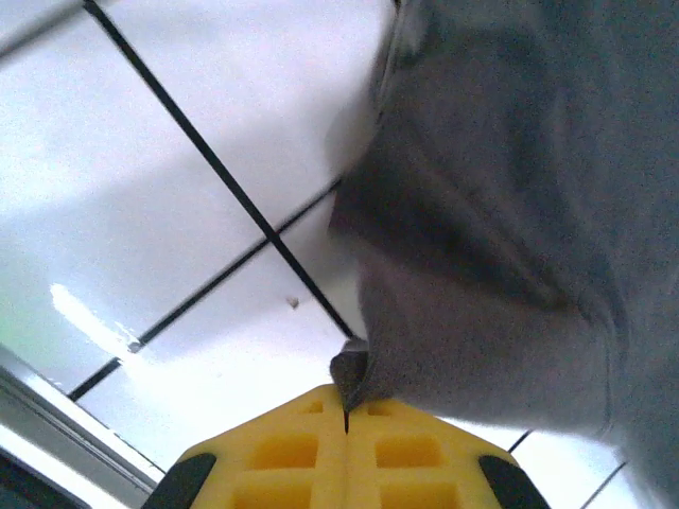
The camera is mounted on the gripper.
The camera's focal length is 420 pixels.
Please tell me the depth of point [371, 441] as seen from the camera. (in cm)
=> It's about 6.9 centimeters away.
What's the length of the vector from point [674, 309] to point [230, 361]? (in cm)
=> About 27.2 centimeters.
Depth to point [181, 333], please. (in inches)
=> Estimated at 6.6 inches.
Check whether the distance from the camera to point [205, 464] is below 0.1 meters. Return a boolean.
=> True
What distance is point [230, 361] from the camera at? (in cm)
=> About 17.7 centimeters from the camera.
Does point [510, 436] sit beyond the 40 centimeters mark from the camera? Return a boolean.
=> False
